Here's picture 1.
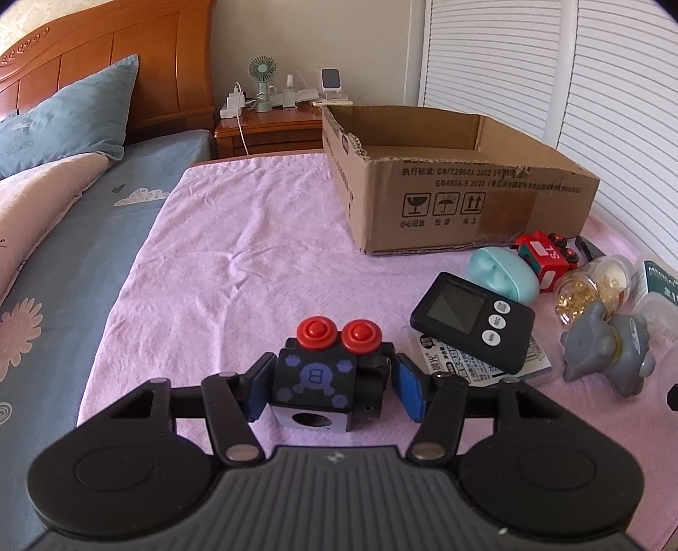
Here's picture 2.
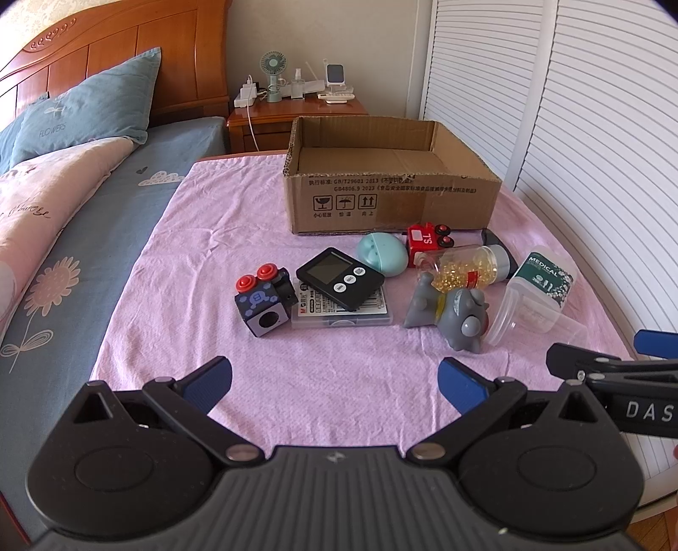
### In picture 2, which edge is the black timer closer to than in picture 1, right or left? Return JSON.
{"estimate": "left"}

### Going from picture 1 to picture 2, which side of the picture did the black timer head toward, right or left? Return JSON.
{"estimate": "left"}

